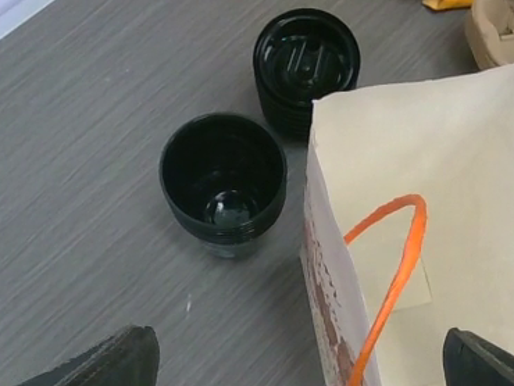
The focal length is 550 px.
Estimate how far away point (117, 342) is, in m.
0.128
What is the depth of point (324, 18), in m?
0.456
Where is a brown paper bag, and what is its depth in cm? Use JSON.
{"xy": [477, 285], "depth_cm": 38.3}
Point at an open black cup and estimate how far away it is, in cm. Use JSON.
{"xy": [222, 185], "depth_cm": 46.1}
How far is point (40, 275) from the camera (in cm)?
47.9
